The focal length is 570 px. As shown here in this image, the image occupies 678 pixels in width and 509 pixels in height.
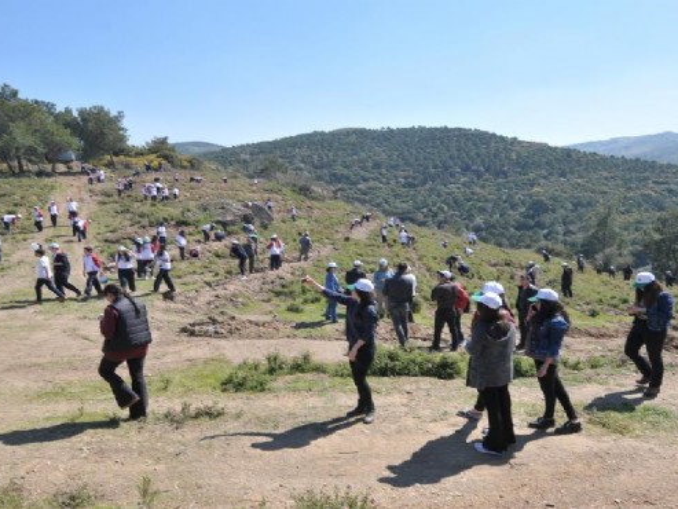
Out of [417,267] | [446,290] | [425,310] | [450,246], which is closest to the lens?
[446,290]

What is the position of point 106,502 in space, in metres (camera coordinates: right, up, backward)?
(-2.40, -2.56, -5.85)

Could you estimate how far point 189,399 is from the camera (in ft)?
29.9

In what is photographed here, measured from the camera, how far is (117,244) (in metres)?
28.9

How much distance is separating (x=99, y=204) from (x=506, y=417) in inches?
1549

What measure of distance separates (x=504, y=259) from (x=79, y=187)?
35.9 m

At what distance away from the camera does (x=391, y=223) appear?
175ft

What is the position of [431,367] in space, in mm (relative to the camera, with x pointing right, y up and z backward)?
(1722, -2124, -10736)

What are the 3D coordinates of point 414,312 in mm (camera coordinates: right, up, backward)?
(2690, -2084, -20427)

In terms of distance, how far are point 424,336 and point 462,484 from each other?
8902mm

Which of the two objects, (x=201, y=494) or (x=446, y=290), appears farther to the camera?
(x=446, y=290)

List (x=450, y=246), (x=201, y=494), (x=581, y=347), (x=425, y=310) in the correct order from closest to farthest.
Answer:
(x=201, y=494) → (x=581, y=347) → (x=425, y=310) → (x=450, y=246)

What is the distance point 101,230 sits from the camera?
103 feet

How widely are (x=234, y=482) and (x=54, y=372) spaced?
5.98 m

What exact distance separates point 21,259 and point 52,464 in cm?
1990

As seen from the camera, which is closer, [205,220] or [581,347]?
[581,347]

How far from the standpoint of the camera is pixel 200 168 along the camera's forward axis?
75678 millimetres

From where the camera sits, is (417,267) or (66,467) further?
(417,267)

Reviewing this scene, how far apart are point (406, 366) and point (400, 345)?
7.59 ft

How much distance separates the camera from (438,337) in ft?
42.7

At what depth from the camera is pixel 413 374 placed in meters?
10.6

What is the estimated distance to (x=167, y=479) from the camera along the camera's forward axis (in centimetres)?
636

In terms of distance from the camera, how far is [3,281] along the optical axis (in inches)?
793
